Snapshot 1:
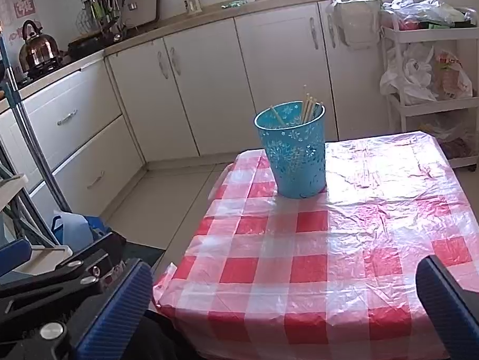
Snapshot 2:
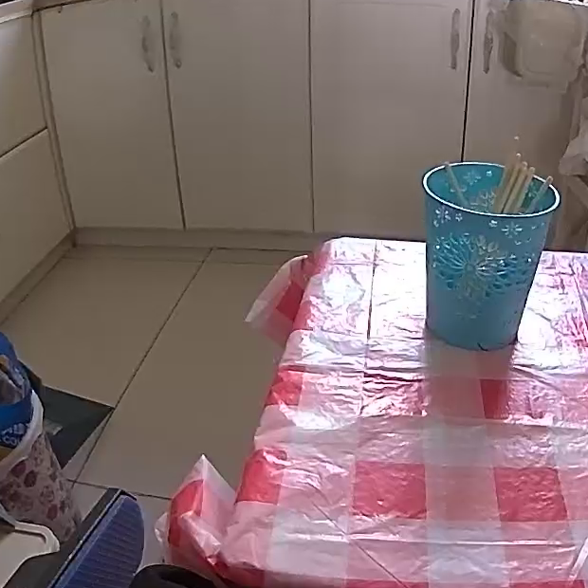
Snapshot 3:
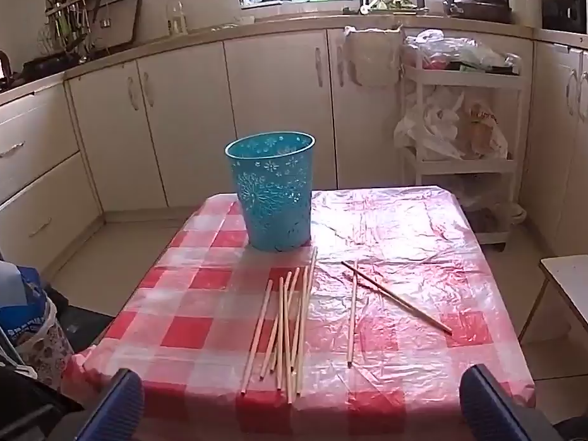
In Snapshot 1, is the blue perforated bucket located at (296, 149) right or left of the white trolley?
left
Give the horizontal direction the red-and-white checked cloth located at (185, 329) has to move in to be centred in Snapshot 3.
right
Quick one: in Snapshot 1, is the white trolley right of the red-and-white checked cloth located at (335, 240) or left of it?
right
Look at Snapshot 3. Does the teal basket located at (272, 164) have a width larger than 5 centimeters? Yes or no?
Yes
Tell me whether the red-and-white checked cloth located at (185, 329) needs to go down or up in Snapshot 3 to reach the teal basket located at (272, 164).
up
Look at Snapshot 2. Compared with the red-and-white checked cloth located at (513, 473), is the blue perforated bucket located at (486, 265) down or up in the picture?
up
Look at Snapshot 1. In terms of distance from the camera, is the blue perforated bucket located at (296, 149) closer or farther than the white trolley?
closer
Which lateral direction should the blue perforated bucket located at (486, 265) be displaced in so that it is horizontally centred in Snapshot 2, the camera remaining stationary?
left
